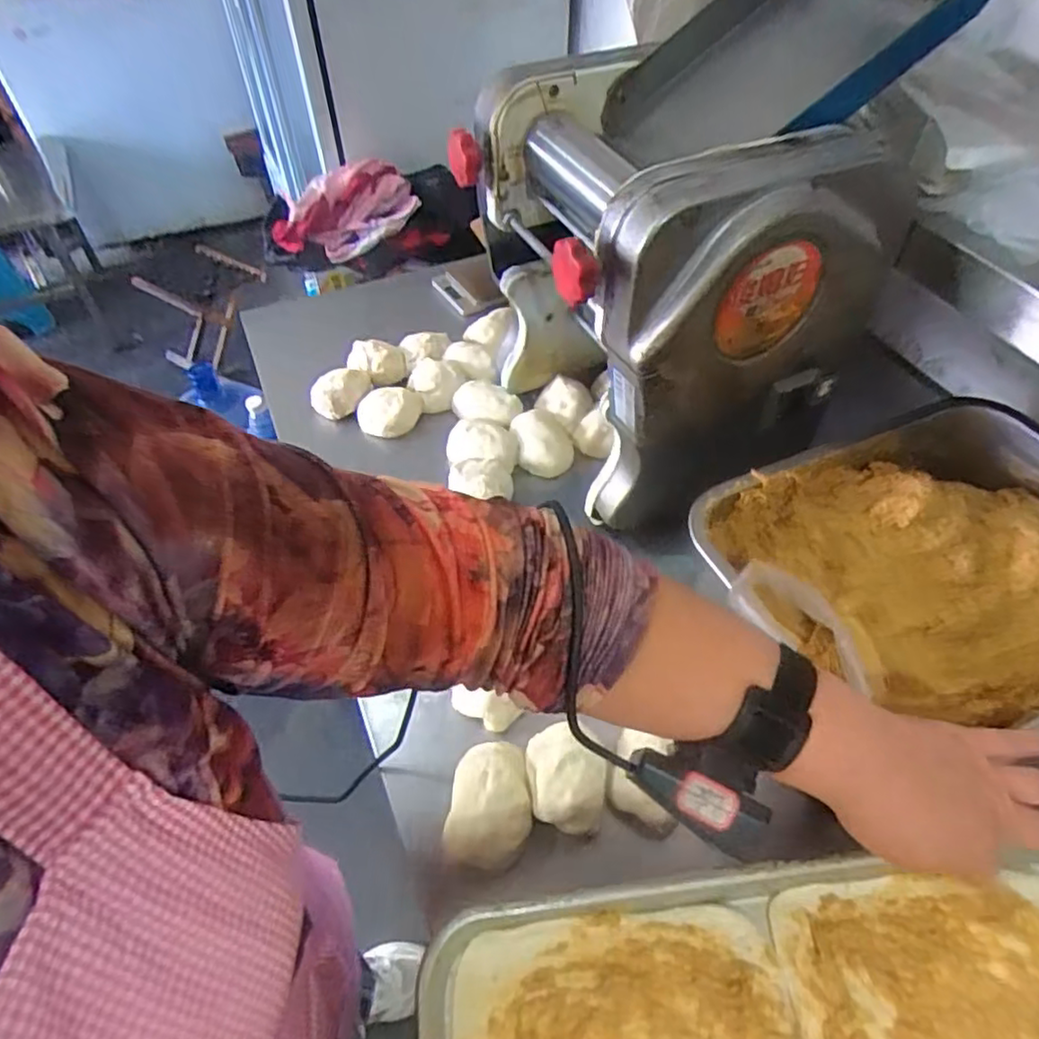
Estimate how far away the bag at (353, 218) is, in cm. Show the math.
Opposite edges: (280, 254), (404, 176)
True span ≈ 27.7 cm
Span in pixels = √((404 - 280)² + (254 - 176)²) = 146 px
Focal length ≈ 660 px
Distance = focal length · true span / span in pixels = 660 · 27.7 / 146 = 125.2 cm
